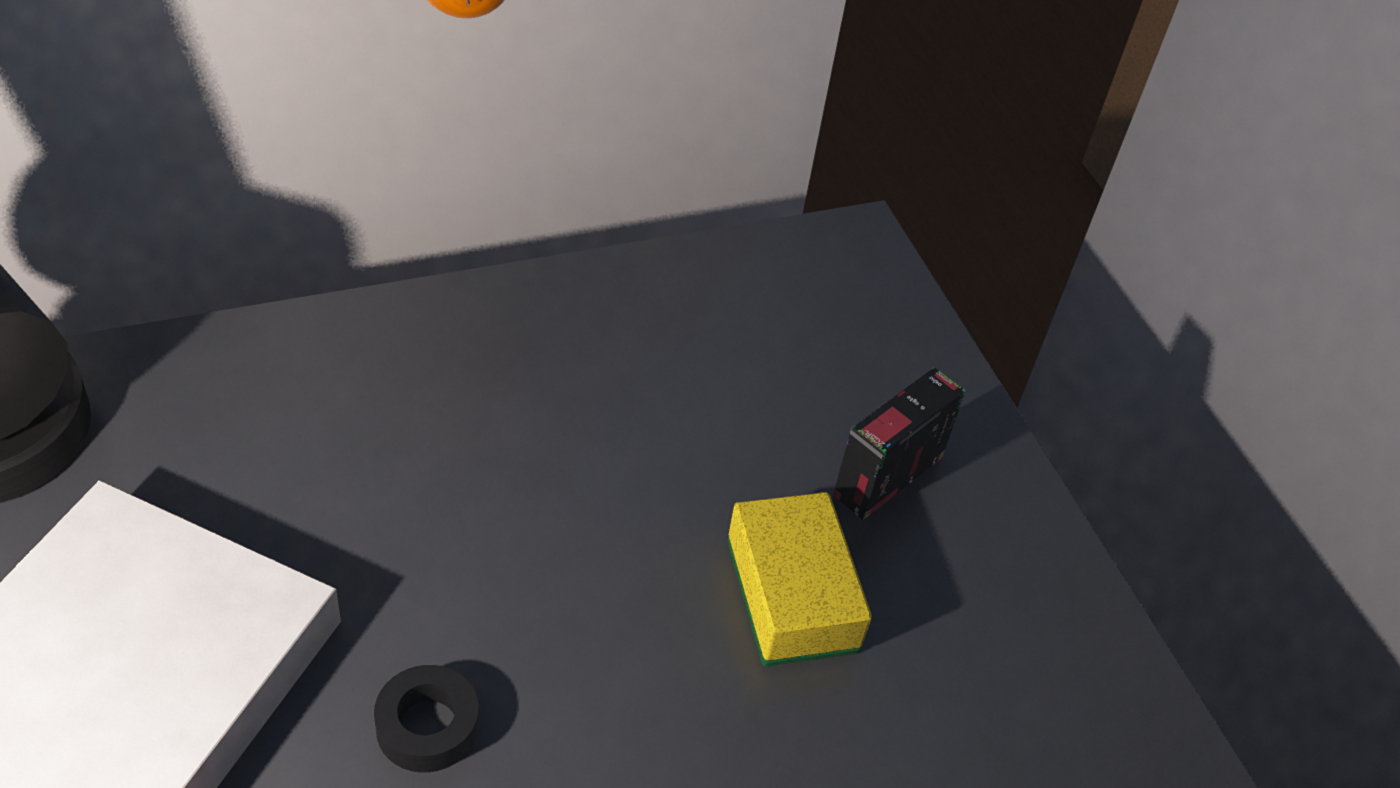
the sponge @ (797, 579) depth estimate: 87.7 centimeters
the box @ (898, 442) depth estimate: 91.8 centimeters
point (269, 673) depth estimate: 80.5 centimeters
point (1267, 562) depth estimate: 117.1 centimeters
point (238, 561) depth estimate: 85.1 centimeters
point (130, 779) depth estimate: 75.7 centimeters
depth difference (point (1051, 294) farther than point (844, 745)): 116.8 centimeters
point (82, 737) z distance from camera: 77.0 centimeters
